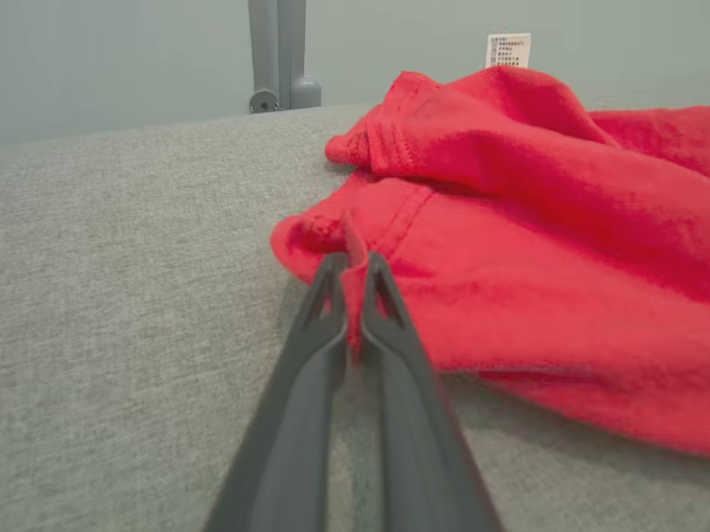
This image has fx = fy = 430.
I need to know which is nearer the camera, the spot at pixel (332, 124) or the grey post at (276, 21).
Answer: It's the spot at pixel (332, 124).
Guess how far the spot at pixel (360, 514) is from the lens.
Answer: It's roughly 0.092 m from the lens.
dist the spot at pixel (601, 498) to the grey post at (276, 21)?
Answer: It's about 0.537 m.
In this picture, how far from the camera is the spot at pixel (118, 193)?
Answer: The camera is 0.148 m from the spot at pixel (118, 193).
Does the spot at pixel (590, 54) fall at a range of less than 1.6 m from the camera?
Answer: Yes.
